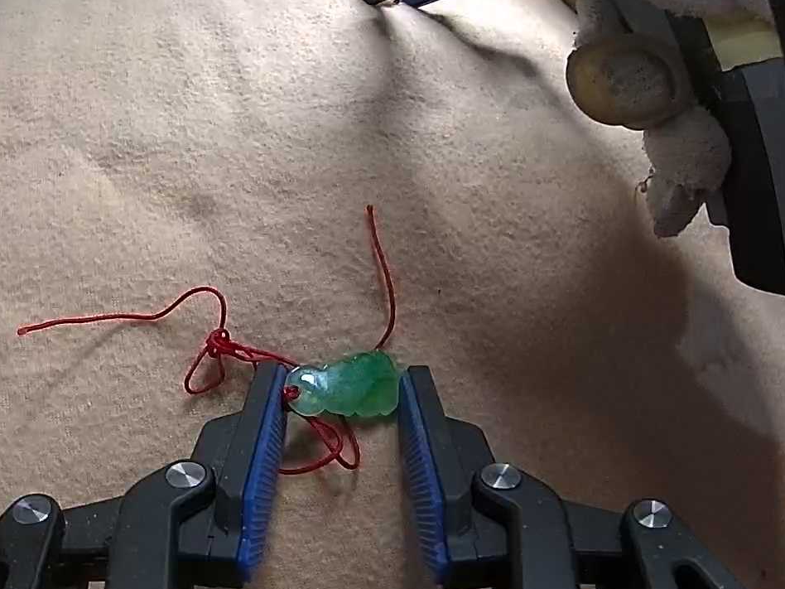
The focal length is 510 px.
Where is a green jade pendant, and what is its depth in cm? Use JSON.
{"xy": [358, 386], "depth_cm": 11.9}
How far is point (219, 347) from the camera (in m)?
0.124
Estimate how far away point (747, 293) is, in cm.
16.6
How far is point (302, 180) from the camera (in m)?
0.158
